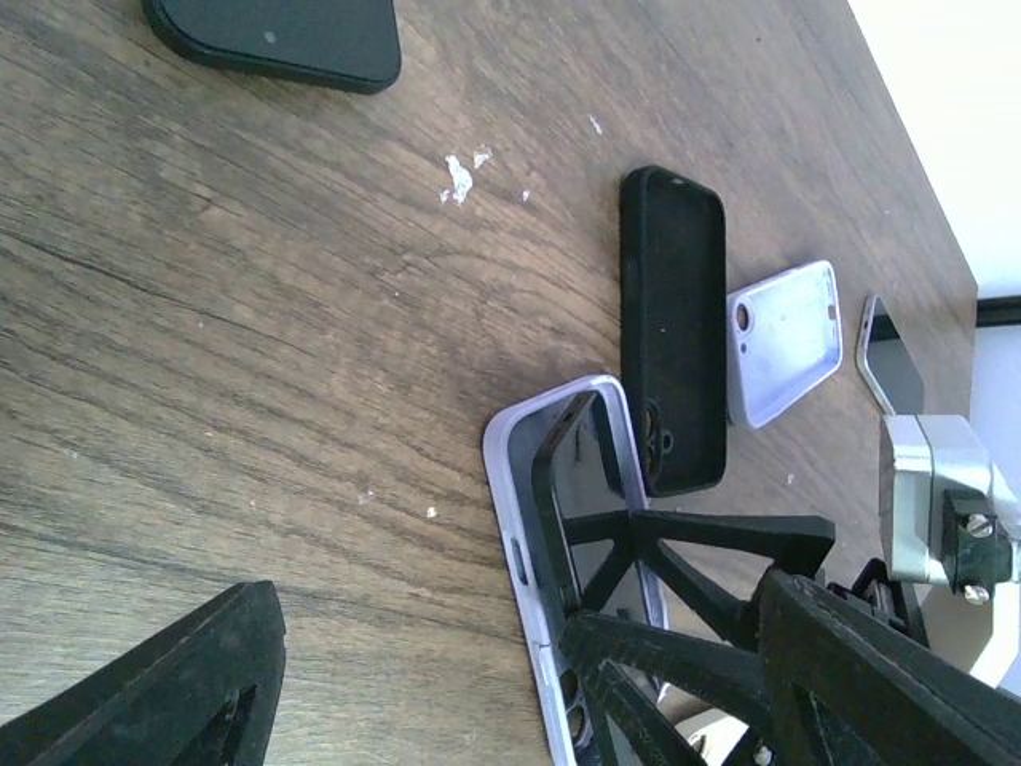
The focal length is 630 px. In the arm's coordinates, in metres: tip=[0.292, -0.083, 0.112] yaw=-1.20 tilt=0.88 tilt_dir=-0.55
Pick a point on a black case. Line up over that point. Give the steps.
Black case: pixel (672, 216)
Going straight down, the gripper lands at: (259, 532)
Error right in the picture: about 0.195 m
Error up in the picture: about 0.128 m
Picture right, in the arm's axes = (cos(yaw), sin(yaw)) = (cos(-1.20), sin(-1.20)) = (0.362, -0.932)
Picture up, in the arm's axes = (-sin(yaw), cos(yaw)) = (0.932, 0.362)
Move = error right * picture right + error up * picture up = 0.195 * (0.362, -0.932) + 0.128 * (0.932, 0.362) = (0.190, -0.135) m
Target = tip + move = (0.292, -0.083) + (0.190, -0.135) = (0.482, -0.218) m
Distance to move = sqrt(0.190^2 + (-0.135)^2) = 0.233 m
Lined up before the move (within 0.02 m)? 0.233 >= 0.02, so no
